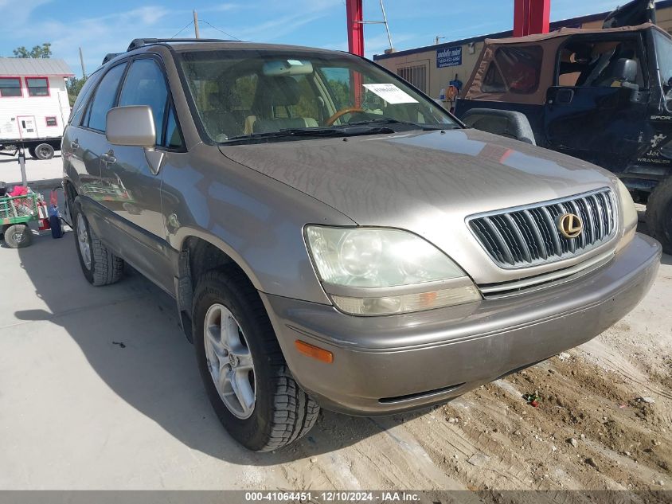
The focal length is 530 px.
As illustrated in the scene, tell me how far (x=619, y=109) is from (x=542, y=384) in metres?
3.52

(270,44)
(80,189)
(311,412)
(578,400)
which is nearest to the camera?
(311,412)

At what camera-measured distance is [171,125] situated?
2.73 metres

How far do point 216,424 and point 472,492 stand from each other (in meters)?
1.21

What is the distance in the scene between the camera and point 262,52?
125 inches

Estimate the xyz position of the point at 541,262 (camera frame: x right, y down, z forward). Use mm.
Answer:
(750, 38, 1953)

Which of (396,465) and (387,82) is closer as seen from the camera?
(396,465)

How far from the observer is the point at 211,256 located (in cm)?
253

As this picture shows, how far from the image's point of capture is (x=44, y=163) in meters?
17.5

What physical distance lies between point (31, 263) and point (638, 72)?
6.25 metres

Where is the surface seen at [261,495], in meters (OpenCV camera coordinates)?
(-0.30, 0.97, 2.12)

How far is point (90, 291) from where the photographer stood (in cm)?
440

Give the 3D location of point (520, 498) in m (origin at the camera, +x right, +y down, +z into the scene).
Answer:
(0.70, 0.93, 2.02)

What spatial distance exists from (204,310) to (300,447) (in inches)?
29.6

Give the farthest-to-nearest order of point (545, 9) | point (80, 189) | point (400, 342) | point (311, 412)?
point (545, 9) → point (80, 189) → point (311, 412) → point (400, 342)

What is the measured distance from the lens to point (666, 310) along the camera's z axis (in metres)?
3.64

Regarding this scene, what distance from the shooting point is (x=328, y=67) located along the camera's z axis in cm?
342

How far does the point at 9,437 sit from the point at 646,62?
589 centimetres

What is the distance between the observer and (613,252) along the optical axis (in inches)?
90.9

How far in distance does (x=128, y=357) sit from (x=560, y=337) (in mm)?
2455

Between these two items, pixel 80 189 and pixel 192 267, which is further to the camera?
pixel 80 189

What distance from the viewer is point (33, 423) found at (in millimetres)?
2622
